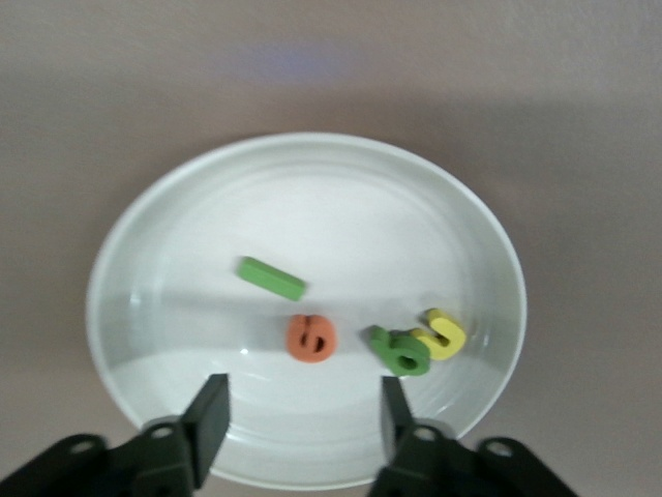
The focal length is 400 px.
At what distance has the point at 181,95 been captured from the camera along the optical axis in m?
0.161

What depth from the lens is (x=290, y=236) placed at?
183 millimetres

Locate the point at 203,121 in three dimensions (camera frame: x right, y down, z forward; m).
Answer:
(-0.054, -0.053, 0.165)

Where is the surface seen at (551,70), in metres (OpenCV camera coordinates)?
(0.090, -0.074, 0.164)

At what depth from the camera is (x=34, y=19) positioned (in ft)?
0.483

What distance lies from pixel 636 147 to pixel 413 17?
118mm

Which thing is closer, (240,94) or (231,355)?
(240,94)

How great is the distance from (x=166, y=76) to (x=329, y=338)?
0.138 metres

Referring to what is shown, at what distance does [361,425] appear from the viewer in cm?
23.4

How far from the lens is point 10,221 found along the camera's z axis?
7.05 inches

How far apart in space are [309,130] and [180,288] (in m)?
0.095

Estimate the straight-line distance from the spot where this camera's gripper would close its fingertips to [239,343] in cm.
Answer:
5.9

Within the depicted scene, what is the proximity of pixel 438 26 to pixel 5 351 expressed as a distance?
0.856ft

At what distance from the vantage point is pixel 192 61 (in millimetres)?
156

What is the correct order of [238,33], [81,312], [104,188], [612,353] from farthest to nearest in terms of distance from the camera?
[612,353] → [81,312] → [104,188] → [238,33]

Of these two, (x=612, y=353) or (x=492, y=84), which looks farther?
(x=612, y=353)

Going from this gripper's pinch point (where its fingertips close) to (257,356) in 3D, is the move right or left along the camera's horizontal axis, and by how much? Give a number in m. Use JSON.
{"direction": "left", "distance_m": 0.030}

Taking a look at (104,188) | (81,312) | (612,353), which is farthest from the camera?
(612,353)

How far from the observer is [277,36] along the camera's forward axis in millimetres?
154

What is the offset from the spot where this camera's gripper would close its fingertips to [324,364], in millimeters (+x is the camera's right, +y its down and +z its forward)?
(6, 3, 53)

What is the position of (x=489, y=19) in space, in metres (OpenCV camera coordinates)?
(0.061, -0.090, 0.155)

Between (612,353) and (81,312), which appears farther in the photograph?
(612,353)

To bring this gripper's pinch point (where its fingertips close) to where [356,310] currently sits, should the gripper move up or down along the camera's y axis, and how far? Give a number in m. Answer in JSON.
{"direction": "up", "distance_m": 0.029}

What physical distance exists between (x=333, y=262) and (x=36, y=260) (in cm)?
14.1

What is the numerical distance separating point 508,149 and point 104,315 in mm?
194

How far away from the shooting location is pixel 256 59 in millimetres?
157

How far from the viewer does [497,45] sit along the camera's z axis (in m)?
0.159
